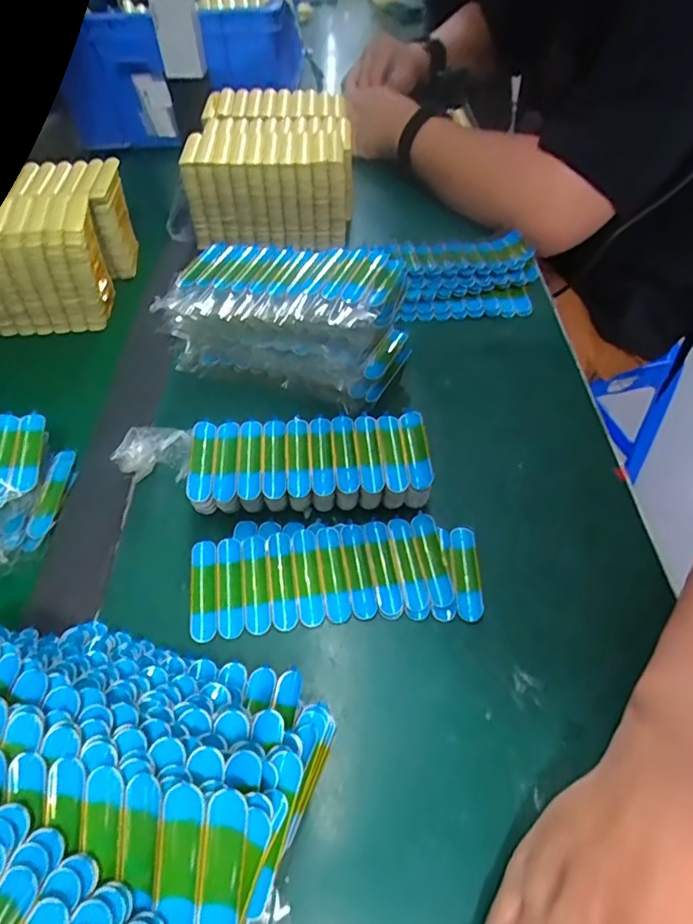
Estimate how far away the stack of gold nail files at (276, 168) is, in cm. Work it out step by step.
Edge pixels: (179, 168), (352, 168)
Actual span ~ 18.9 cm
Span in pixels = 352 - 179 = 173 px
Focal length ~ 540 px
Distance from the camera = focal length * actual span / span in pixels = 540 * 18.9 / 173 = 59.0 cm
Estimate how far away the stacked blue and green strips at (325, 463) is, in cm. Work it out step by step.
Edge pixels: (185, 477), (432, 466)
Actual span ~ 16.6 cm
Span in pixels = sqrt((432 - 185)**2 + (477 - 466)**2) = 247 px
Distance from the camera = focal length * actual span / span in pixels = 540 * 16.6 / 247 = 36.3 cm
